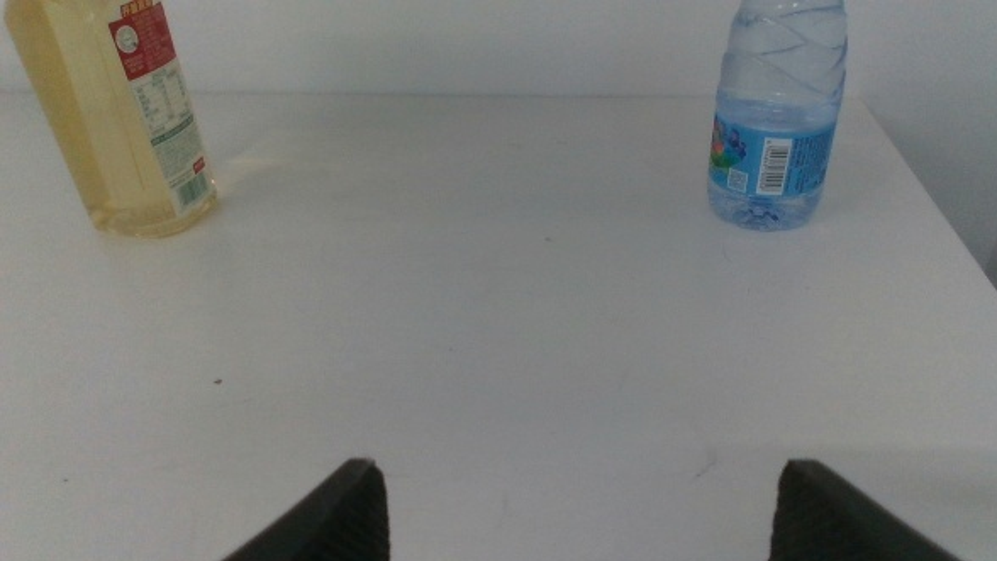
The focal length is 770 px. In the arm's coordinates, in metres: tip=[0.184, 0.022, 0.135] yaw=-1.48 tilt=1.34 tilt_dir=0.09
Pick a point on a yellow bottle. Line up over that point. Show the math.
Yellow bottle: pixel (117, 117)
Spot straight below the gripper: below the image
Gap right in the image ≈ -0.228 m
Gap up in the image ≈ 0.306 m
Image right, in the arm's axes = (cos(yaw), sin(yaw)) = (cos(-1.48), sin(-1.48)) = (0.091, -0.996)
Image up, in the arm's axes = (-sin(yaw), cos(yaw)) = (0.996, 0.091)
Move = gap right · image right + gap up · image up = -0.228 · (0.091, -0.996) + 0.306 · (0.996, 0.091) = (0.284, 0.255) m
New position = tip + move = (0.184, 0.022) + (0.284, 0.255) = (0.468, 0.277) m
Distance to move = √(0.284² + 0.255²) = 0.382 m
Lined up before the move (within 0.02 m)? 0.382 ≥ 0.02, so no
